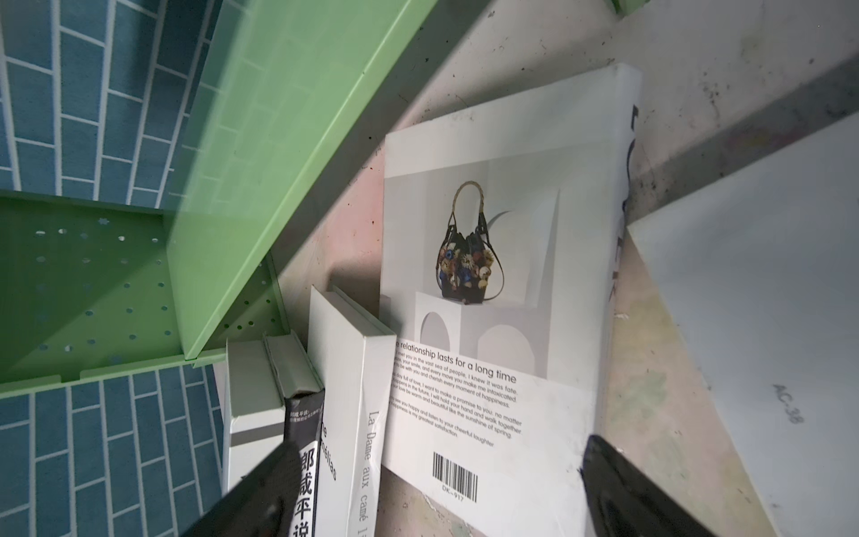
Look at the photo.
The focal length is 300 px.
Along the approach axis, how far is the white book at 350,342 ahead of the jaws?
135 mm.
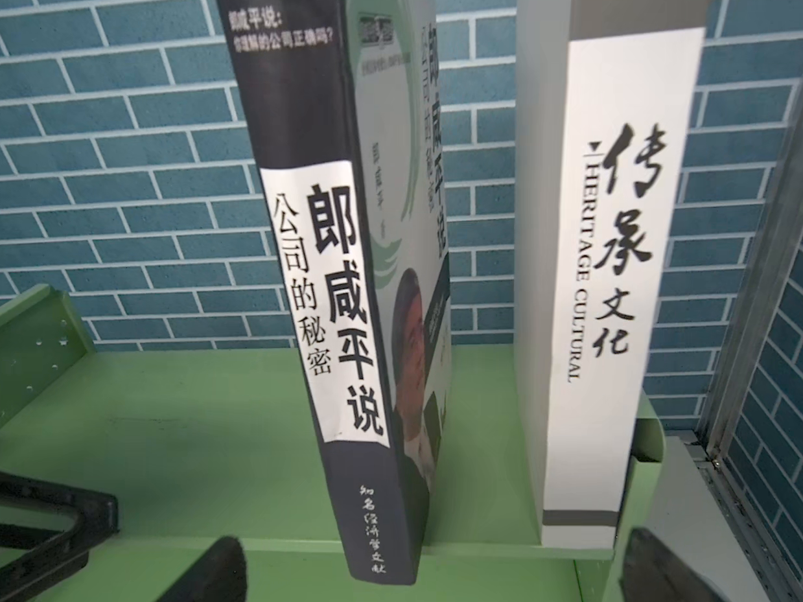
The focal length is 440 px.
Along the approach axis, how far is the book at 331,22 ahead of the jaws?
80 mm.
